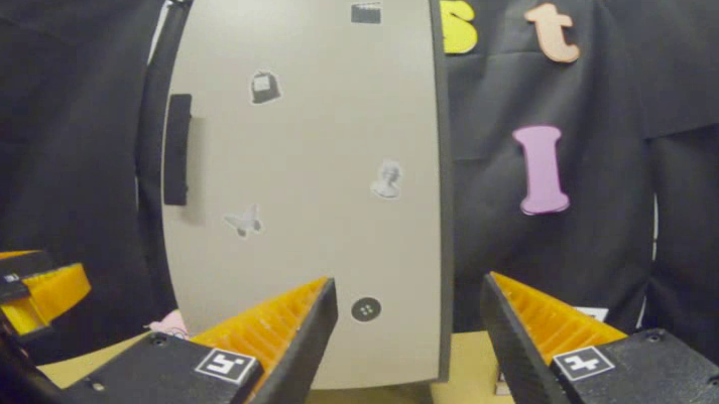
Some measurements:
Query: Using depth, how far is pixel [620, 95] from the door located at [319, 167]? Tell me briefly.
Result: About 94.1 centimetres apart.
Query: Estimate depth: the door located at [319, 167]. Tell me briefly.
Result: Roughly 30.9 centimetres.
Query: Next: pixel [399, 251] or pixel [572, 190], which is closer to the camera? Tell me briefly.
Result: Pixel [399, 251], by the look of it.
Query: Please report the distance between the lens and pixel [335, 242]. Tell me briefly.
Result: Roughly 31.3 centimetres from the viewpoint.
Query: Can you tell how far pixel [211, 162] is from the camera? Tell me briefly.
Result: 30.0 centimetres or so.
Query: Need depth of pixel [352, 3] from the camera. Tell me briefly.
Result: About 30.1 centimetres from the camera.
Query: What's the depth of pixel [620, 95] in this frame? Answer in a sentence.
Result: It's about 67.8 centimetres away.
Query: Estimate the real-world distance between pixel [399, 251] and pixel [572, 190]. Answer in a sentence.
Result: They're about 69.3 centimetres apart.
